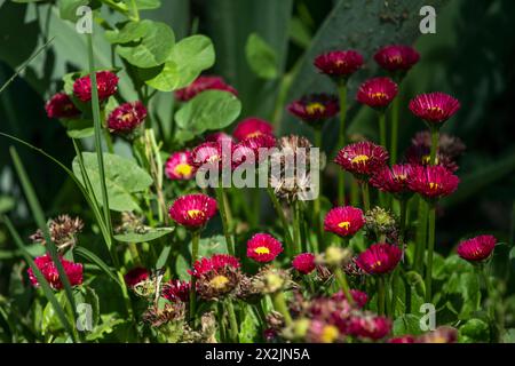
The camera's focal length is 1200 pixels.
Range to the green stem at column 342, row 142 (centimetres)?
around 64 centimetres
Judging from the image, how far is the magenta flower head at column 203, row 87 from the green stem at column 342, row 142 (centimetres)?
around 10 centimetres
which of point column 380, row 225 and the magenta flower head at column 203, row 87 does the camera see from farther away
the magenta flower head at column 203, row 87
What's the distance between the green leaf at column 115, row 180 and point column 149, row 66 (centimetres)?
around 6 centimetres
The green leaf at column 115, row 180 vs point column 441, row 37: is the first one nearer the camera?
yes
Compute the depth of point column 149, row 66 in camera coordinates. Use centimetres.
around 62 centimetres
